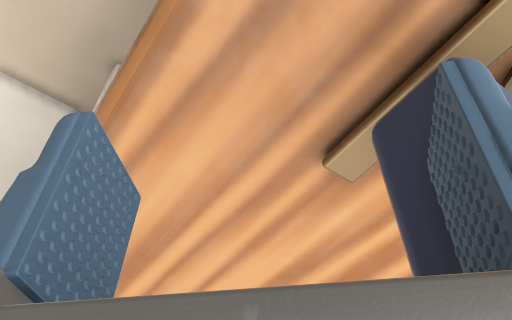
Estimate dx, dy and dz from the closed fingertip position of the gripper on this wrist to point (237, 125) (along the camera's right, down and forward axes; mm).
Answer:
(-15, -16, 158)

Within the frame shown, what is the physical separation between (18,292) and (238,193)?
24.0cm

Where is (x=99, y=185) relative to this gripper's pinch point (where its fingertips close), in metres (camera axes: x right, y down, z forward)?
(-0.046, 0.013, -0.008)

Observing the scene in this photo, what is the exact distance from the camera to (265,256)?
377mm

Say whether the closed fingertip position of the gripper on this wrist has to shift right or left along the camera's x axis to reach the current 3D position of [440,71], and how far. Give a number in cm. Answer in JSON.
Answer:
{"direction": "right", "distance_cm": 4.2}

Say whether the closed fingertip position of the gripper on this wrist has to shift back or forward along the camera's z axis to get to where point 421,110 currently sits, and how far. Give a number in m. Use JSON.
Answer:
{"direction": "forward", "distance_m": 0.037}

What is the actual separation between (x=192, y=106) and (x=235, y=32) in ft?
0.18

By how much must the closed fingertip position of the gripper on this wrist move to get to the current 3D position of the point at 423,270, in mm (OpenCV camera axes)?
(46, 39, 3)

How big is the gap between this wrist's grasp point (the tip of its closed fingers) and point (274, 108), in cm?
15.2

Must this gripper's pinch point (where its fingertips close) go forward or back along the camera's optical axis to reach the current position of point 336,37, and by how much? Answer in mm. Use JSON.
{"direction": "forward", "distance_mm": 119}

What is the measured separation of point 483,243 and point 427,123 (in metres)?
0.08

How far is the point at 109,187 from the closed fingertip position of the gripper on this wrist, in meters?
0.05

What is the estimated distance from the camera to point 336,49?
25.4 centimetres

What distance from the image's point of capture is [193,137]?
0.971 ft

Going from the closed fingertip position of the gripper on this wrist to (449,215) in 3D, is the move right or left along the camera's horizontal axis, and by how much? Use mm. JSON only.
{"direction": "right", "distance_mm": 46}

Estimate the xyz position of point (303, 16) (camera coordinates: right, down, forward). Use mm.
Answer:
(26, -77, 242)

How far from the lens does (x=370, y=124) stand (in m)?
0.27

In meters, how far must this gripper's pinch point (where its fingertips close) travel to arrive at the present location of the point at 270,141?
0.17

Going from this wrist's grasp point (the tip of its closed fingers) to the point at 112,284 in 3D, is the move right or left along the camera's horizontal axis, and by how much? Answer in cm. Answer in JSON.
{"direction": "left", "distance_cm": 4.3}

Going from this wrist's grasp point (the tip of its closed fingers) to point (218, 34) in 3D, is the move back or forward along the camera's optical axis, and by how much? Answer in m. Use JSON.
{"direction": "forward", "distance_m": 0.118}
